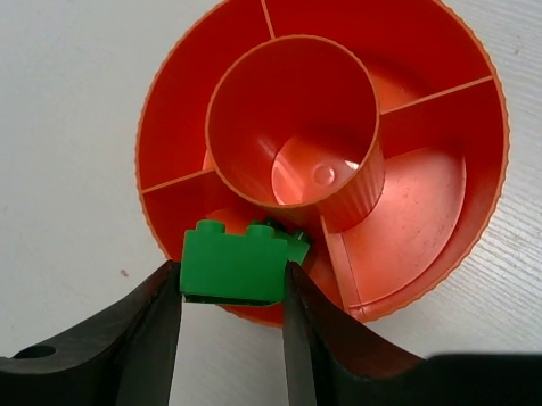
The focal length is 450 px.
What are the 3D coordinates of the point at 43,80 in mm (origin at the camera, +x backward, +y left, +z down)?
(-338, 174, -94)

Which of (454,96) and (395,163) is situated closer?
(454,96)

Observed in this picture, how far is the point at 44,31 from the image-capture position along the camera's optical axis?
1.131 feet

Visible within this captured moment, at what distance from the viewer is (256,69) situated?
172 millimetres

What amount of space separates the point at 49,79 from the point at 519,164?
0.325 meters

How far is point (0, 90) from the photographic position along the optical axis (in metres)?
0.347

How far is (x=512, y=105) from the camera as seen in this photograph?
253 mm

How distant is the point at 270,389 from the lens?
0.849 feet

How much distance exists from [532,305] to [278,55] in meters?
0.184

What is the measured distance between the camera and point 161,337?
0.345ft

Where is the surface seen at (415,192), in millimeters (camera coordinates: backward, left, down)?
(-233, -74, -5)

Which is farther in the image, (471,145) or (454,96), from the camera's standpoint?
(471,145)

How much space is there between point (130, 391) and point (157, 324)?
2.4cm

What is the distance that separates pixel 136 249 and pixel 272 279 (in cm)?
18.6

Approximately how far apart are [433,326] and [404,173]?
86mm

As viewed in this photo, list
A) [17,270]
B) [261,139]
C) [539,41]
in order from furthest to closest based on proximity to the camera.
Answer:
[17,270] → [539,41] → [261,139]

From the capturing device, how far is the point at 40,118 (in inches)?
13.09

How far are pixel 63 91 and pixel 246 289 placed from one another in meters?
0.273

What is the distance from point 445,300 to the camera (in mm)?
244

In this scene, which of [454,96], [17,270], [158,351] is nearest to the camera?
[158,351]

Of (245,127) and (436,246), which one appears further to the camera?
(436,246)

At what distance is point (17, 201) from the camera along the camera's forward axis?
326 mm

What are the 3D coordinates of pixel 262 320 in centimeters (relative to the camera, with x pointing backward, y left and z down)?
(-17.2, 0.3, 4.6)
